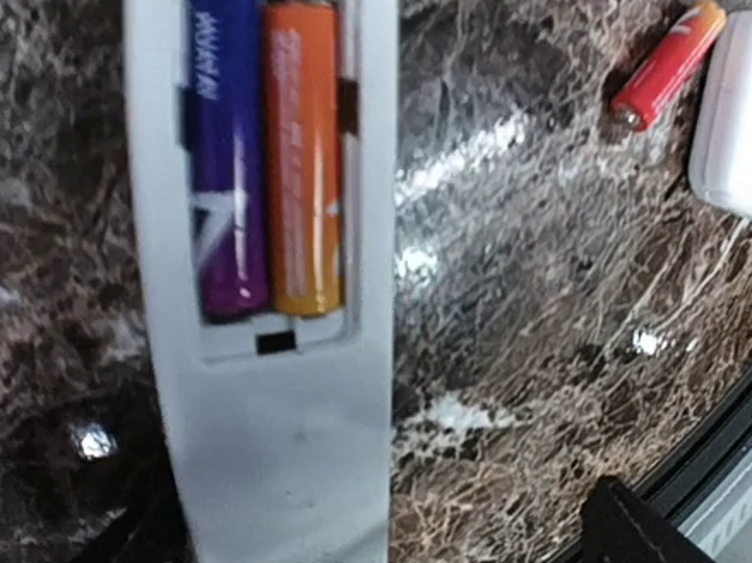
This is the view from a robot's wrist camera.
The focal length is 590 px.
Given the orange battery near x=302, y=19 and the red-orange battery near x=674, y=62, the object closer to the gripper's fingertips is the orange battery.
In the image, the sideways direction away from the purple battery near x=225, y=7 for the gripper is right.
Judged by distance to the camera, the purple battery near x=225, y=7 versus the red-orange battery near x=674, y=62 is closer.
